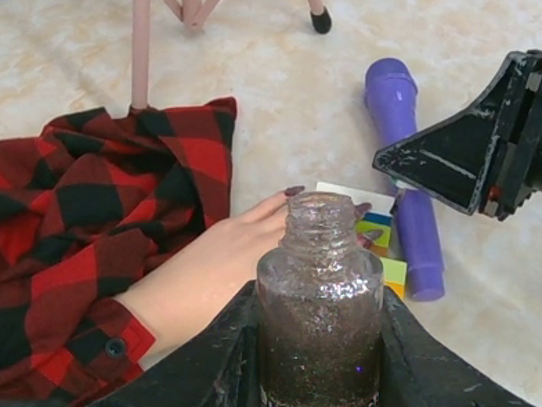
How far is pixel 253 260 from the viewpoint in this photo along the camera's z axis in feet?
1.311

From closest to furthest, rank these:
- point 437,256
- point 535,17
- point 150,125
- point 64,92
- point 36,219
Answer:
point 36,219, point 437,256, point 150,125, point 64,92, point 535,17

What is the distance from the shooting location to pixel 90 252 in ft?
1.180

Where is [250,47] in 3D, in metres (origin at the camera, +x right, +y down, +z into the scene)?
(-0.019, -0.158, 0.616)

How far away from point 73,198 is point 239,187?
0.497ft

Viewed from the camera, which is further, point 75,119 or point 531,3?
point 531,3

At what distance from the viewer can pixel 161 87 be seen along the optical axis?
57.7cm

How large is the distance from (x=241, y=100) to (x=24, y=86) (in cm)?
19.9

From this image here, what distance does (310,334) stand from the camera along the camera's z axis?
103mm

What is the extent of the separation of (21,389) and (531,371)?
347mm

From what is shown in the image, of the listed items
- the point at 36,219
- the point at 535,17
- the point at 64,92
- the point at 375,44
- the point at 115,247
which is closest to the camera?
the point at 115,247

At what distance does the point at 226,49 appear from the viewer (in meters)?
0.613

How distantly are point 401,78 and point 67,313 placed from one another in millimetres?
346

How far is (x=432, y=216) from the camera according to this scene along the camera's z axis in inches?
18.64

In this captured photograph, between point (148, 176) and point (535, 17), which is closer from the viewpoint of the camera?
point (148, 176)

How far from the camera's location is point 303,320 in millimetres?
102

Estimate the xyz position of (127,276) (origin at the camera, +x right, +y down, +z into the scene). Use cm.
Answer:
(-8.6, 4.4, 37.1)

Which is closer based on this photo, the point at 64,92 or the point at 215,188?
the point at 215,188

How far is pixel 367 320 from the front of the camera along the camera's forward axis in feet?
0.344

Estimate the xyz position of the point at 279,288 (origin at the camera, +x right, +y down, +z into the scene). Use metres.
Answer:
(0.002, 0.015, 0.103)

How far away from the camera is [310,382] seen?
0.106m

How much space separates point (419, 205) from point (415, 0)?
0.309 metres

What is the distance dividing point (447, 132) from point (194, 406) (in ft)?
1.063
